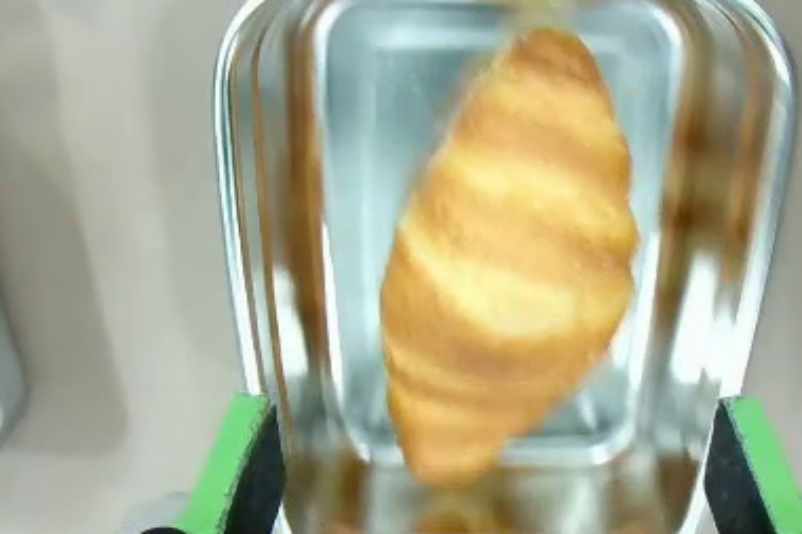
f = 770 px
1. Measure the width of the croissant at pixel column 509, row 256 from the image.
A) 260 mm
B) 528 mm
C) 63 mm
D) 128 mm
C) 63 mm
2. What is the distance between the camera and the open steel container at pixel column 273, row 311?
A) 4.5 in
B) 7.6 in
B) 7.6 in
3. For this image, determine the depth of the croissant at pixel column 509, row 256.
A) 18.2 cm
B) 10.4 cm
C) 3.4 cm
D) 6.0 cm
A) 18.2 cm
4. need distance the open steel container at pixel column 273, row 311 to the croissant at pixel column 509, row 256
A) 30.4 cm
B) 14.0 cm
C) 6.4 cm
C) 6.4 cm
